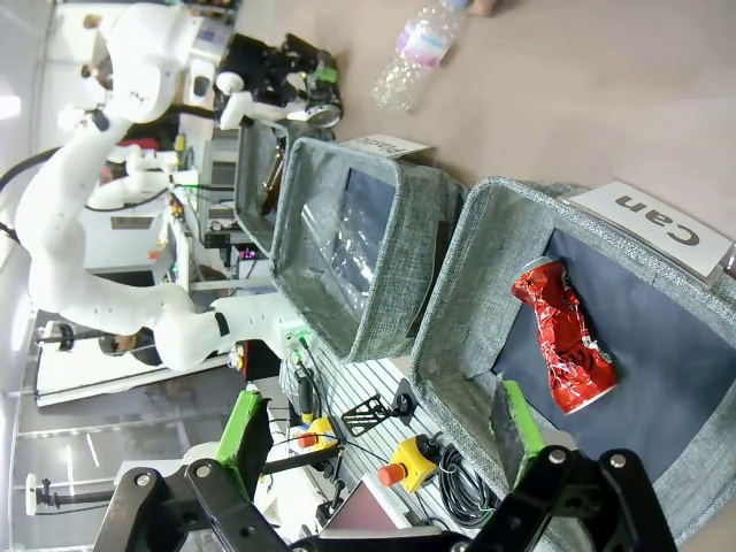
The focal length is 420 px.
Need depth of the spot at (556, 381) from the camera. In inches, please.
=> about 11.8 in
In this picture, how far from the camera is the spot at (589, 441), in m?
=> about 0.318 m
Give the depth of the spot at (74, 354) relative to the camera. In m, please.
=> about 3.174 m
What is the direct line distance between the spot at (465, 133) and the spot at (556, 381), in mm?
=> about 273 mm
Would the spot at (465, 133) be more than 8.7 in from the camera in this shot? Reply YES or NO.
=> YES
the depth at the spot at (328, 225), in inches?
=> about 25.5 in
